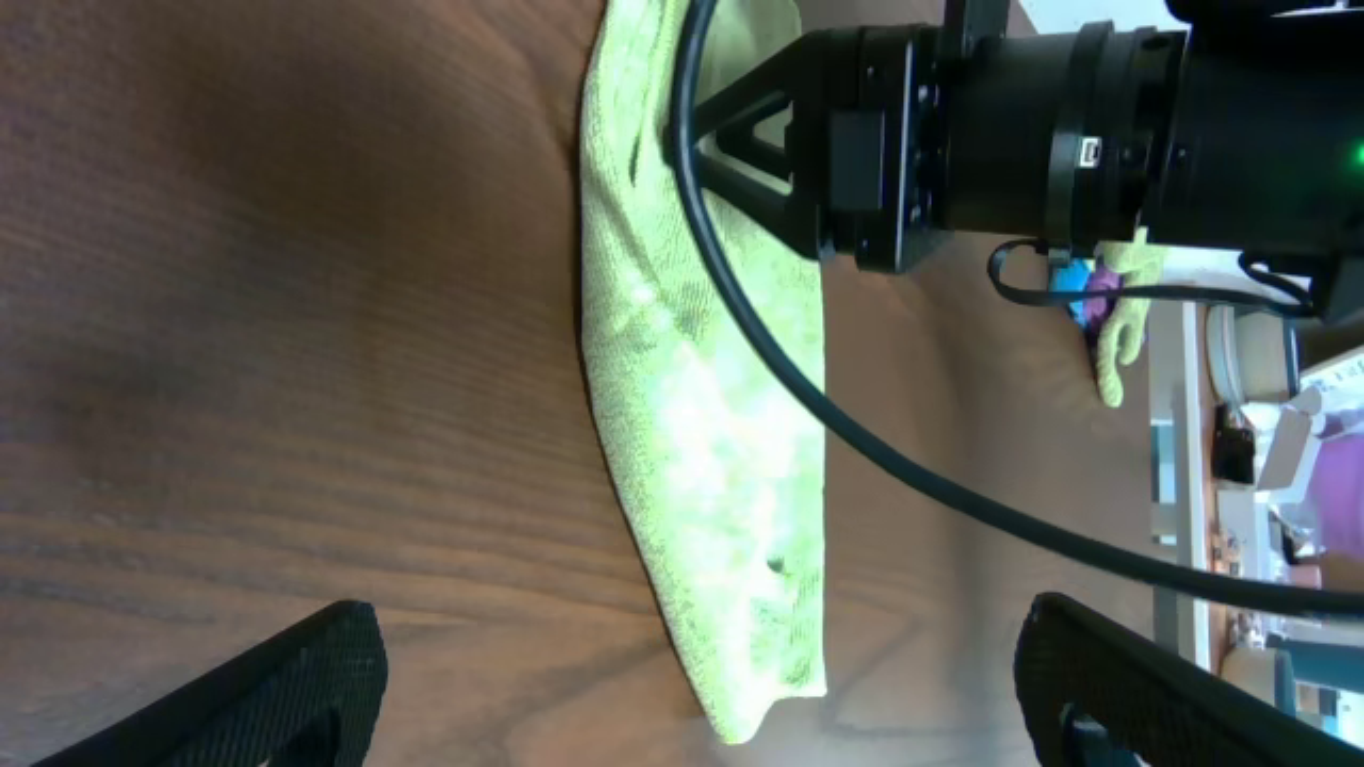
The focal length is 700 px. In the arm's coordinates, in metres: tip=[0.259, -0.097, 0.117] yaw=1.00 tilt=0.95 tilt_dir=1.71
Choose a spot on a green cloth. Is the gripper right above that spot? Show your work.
Green cloth: at (712, 439)
Where the gripper would land: (330, 543)
Offset right in the picture: about 0.133 m
Offset up in the picture: about 0.031 m
Picture right, in the arm's axes = (cos(yaw), sin(yaw)) = (cos(1.00), sin(1.00)) = (0.540, 0.841)
Picture up, in the arm's axes = (-sin(yaw), cos(yaw)) = (-0.841, 0.540)
Move = offset right * picture right + offset up * picture up = 0.133 * (0.540, 0.841) + 0.031 * (-0.841, 0.540) = (0.046, 0.129) m
Target = tip + move = (0.259, -0.097) + (0.046, 0.129) = (0.305, 0.032) m
Distance to move = sqrt(0.046^2 + 0.129^2) = 0.137 m
Lined up (within 0.02 m)? 0.137 >= 0.02, so no
